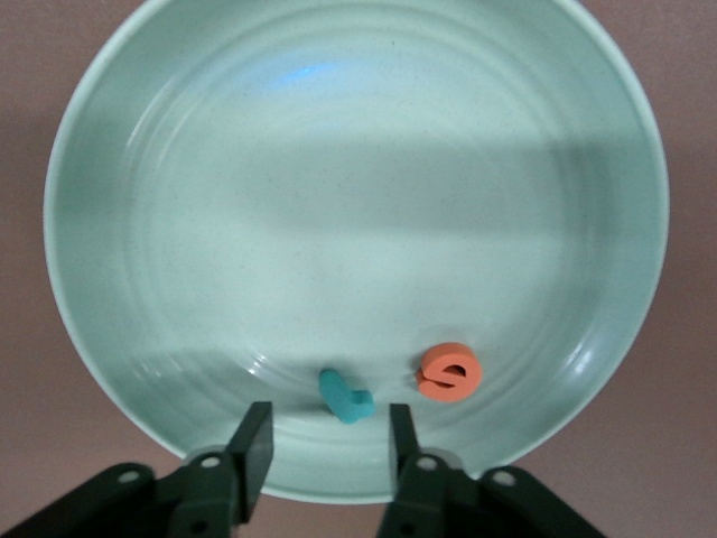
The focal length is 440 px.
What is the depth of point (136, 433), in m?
0.194
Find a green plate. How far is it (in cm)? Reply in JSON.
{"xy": [335, 168], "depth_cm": 14.8}
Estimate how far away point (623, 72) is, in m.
0.118
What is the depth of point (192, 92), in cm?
13.1
